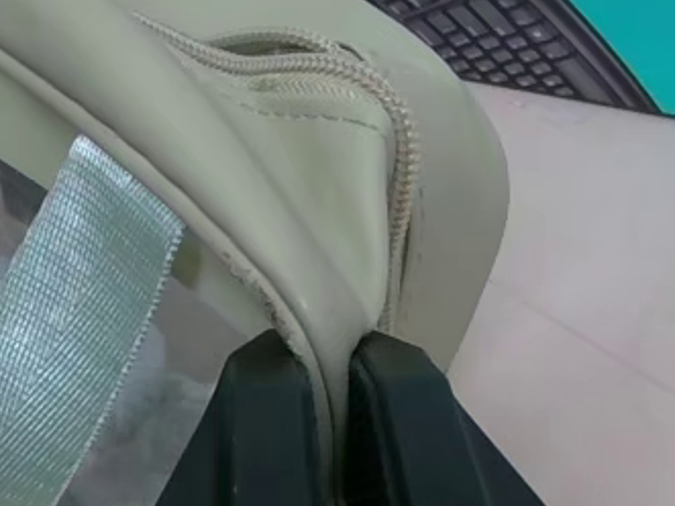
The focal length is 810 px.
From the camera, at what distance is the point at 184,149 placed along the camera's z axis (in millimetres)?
87

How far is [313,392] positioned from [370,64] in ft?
0.179

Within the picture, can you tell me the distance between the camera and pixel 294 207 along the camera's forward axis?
95 mm

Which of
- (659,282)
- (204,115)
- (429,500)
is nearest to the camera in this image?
(429,500)

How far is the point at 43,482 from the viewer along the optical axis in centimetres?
10.5

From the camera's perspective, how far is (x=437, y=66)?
130 millimetres

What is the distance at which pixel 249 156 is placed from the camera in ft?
0.299

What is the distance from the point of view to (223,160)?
0.288 feet

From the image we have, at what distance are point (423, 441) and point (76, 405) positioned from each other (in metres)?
0.049

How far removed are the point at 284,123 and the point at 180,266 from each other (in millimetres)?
24

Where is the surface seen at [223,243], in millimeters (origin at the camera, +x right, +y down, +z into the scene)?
(-12, -1, 86)

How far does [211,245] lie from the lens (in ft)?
0.286

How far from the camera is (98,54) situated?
0.298ft

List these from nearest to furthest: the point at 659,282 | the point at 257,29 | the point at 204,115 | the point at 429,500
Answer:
the point at 429,500 → the point at 204,115 → the point at 257,29 → the point at 659,282

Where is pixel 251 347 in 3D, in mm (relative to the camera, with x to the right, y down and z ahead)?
(-10, 10, 88)

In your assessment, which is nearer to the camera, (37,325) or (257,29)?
(37,325)

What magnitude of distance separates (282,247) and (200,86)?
0.024 m

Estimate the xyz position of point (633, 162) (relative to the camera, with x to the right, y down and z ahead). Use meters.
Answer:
(0.150, -0.046, 0.433)

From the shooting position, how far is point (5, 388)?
9.8cm

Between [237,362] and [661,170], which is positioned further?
[661,170]

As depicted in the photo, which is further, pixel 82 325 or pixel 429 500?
pixel 82 325

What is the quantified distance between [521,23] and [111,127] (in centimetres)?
37.5

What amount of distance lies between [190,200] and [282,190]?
1.2cm
